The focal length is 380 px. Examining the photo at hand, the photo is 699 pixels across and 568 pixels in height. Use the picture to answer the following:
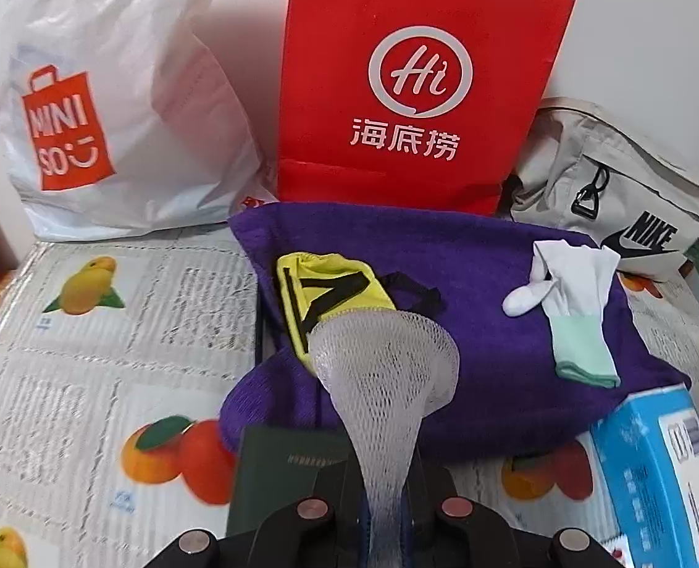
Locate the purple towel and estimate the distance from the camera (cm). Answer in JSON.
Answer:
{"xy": [479, 351], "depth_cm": 27.7}

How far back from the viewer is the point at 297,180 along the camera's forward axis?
36.4 cm

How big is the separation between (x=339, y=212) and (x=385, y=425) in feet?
0.841

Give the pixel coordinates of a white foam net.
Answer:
(387, 391)

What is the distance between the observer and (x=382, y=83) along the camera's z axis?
0.287 metres

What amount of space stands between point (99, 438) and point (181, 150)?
0.212 metres

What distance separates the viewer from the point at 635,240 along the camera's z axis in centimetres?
35.9

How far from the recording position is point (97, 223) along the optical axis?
288 millimetres

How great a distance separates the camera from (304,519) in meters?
0.063

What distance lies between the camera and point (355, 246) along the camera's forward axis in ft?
1.085

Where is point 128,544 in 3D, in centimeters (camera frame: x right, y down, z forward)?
(-13.3, 14.1, 15.1)

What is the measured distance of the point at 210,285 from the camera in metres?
0.294

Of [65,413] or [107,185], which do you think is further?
[107,185]

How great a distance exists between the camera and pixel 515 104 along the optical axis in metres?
0.291

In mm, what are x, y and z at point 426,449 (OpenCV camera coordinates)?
(42, 91, 192)

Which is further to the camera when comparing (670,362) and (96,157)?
(670,362)

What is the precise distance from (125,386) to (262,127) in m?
0.273

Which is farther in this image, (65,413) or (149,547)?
(65,413)

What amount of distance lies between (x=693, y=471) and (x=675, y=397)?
62 mm
